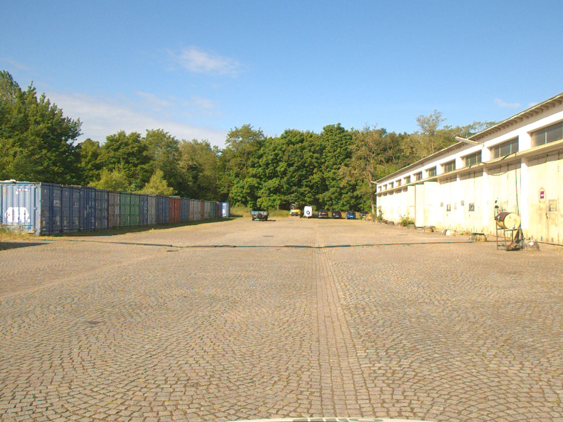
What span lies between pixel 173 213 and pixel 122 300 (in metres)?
48.5

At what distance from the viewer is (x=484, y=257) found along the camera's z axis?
58.3 ft

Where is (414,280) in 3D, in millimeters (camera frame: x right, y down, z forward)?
(2974, 1484, 12582)

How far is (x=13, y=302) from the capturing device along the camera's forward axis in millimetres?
10438

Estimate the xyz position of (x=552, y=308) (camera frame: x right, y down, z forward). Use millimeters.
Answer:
(4143, 1416, 8504)

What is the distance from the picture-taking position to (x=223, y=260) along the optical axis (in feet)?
60.6

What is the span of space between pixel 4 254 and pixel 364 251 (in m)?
13.0

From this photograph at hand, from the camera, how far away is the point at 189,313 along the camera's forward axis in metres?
8.64

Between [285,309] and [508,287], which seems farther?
[508,287]

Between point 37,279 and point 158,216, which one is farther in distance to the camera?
point 158,216

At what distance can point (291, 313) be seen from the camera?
8.62 metres

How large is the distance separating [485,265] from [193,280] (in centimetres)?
803

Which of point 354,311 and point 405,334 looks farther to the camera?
point 354,311

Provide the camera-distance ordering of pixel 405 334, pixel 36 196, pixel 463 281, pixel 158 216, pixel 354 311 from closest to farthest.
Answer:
1. pixel 405 334
2. pixel 354 311
3. pixel 463 281
4. pixel 36 196
5. pixel 158 216

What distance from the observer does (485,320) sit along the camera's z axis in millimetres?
7834

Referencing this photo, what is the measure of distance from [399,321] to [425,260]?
9999mm

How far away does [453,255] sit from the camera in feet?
62.5

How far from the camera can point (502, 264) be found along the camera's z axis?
15.3 meters

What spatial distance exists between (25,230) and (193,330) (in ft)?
79.8

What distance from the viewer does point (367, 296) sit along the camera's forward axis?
10.3 m

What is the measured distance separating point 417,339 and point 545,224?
19601 mm

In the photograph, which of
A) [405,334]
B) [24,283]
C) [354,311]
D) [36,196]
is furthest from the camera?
[36,196]

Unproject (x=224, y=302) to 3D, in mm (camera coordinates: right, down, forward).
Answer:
(-964, 1474, 9678)
